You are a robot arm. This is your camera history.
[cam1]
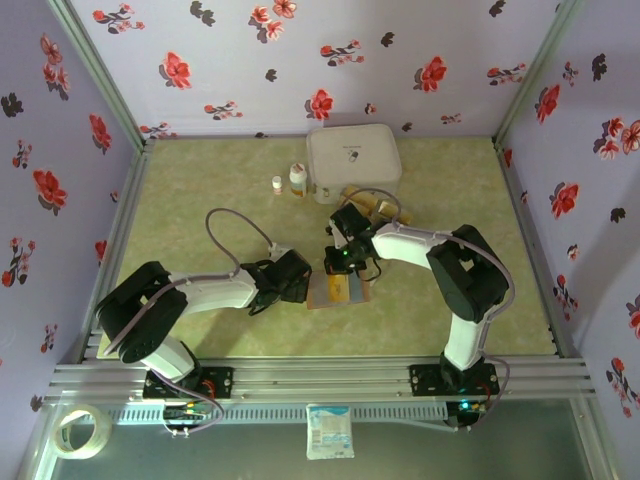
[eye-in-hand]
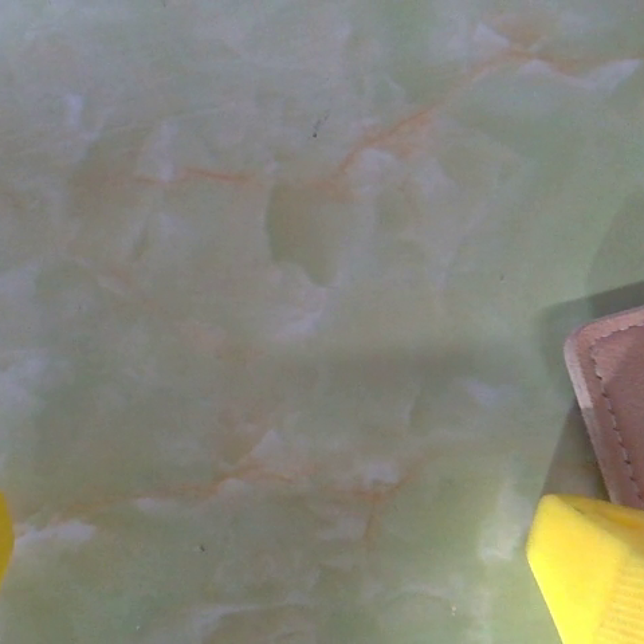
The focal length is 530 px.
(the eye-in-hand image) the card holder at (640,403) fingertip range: 6.8cm
